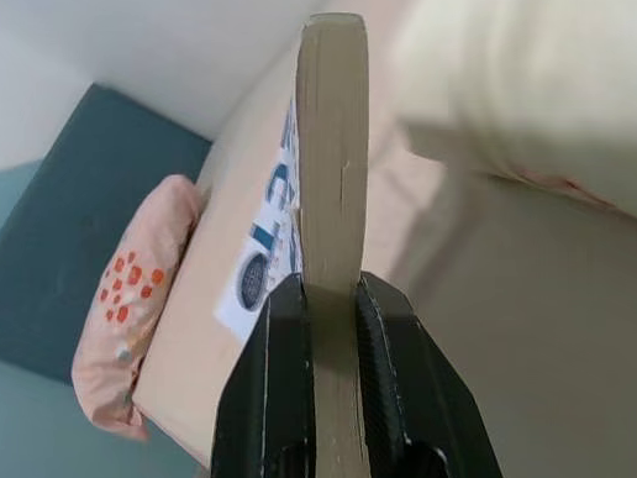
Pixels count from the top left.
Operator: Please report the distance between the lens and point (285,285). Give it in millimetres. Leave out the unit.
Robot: 103
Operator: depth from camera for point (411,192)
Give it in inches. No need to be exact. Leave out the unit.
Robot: 13
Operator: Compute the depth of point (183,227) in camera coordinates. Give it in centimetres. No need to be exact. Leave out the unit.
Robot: 113
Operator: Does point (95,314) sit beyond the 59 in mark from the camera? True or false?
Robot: False
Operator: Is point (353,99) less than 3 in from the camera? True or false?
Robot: False
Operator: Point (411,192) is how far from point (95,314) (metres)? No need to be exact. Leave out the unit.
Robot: 1.01
